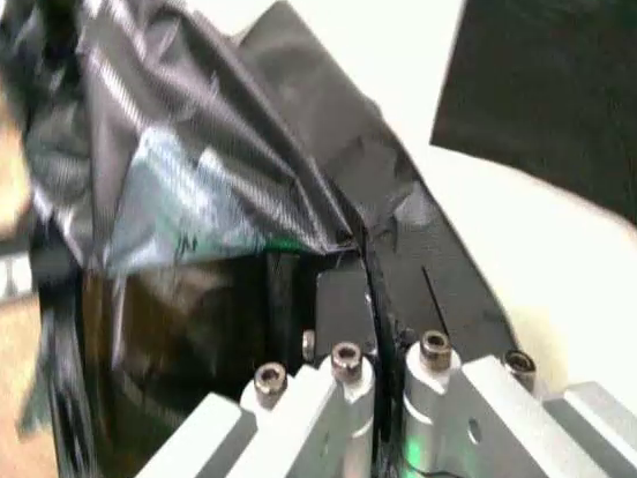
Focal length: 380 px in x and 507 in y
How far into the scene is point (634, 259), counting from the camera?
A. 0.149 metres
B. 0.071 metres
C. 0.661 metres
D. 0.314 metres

D

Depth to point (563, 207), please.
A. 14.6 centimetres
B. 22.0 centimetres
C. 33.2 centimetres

C

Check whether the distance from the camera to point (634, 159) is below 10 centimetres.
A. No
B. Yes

A

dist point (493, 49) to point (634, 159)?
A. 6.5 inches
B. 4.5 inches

B

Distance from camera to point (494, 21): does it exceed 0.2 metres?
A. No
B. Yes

B

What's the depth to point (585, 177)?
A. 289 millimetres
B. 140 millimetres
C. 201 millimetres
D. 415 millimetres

A

